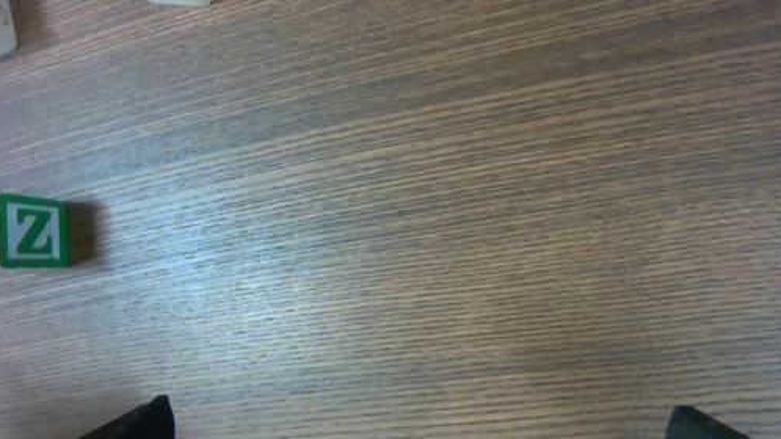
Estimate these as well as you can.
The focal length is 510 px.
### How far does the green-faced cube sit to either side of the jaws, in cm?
16.2 cm left

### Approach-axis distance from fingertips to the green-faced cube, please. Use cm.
10.7 cm

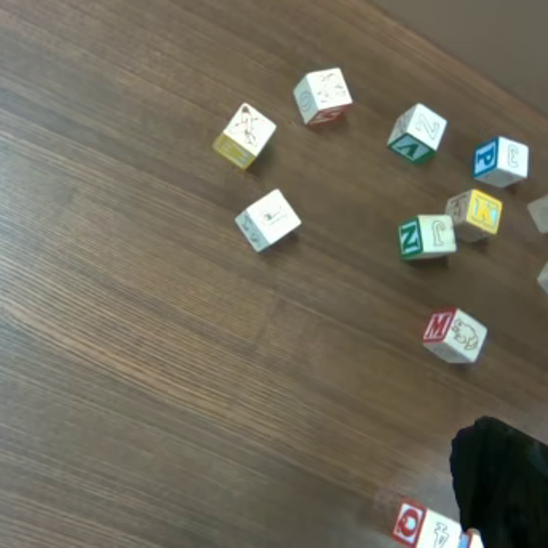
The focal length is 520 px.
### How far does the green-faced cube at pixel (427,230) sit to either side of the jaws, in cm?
15.7 cm right

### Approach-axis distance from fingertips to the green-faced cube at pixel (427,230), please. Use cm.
29.1 cm

